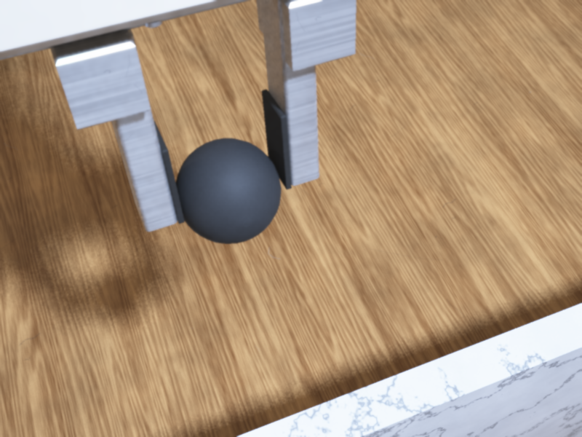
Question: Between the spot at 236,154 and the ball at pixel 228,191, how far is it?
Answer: 1.4 centimetres.

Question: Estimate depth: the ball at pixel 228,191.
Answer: 23.5 centimetres.

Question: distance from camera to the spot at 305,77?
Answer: 22.3 centimetres.

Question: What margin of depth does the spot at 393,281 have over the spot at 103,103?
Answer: 35.8 centimetres.

